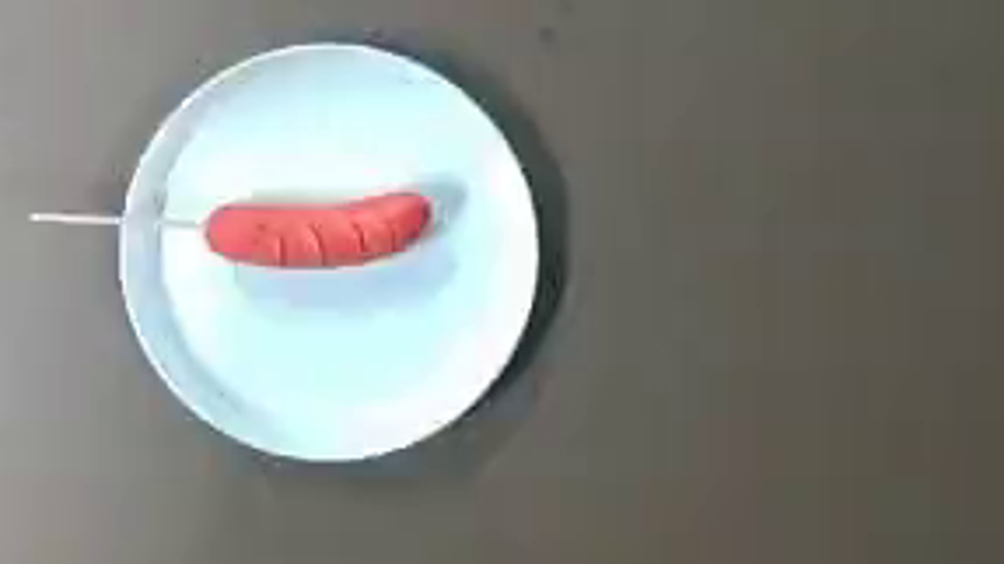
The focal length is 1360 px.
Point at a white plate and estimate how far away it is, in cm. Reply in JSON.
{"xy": [320, 366], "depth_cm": 61.7}
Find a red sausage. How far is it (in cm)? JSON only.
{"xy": [281, 236], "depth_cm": 58.4}
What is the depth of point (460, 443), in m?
0.62
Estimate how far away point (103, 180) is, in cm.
61.6
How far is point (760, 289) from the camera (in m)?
0.61
